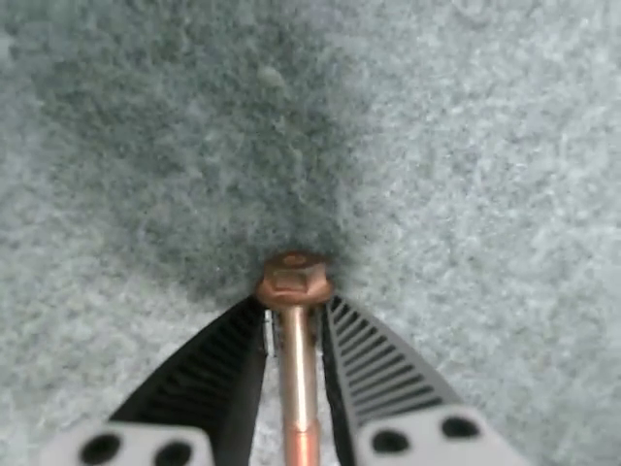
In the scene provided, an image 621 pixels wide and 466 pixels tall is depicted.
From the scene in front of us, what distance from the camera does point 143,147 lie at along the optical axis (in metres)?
0.106

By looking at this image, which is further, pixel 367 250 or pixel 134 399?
pixel 367 250

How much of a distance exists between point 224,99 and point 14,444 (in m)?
0.107

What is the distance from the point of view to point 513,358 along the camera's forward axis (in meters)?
0.125

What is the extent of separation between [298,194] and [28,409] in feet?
0.298

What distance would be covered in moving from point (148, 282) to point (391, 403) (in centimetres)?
6.7

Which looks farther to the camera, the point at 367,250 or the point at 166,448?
the point at 367,250

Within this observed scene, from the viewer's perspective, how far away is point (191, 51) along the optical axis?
103 millimetres

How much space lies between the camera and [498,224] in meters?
0.118

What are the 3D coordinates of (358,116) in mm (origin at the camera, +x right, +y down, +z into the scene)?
(12, -29, 109)

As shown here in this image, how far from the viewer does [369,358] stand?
94 millimetres

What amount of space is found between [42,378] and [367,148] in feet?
0.338

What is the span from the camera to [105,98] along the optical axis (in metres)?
0.103

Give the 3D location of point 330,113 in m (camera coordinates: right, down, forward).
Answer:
(0.005, -0.029, 0.108)

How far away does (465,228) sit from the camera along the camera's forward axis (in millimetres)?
118

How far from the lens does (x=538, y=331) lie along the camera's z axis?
0.125 meters

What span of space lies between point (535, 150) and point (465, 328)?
0.051m

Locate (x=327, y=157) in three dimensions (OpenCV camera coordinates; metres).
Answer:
(0.004, -0.019, 0.111)

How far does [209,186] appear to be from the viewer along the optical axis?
0.109 meters

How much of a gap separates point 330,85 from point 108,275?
0.073m
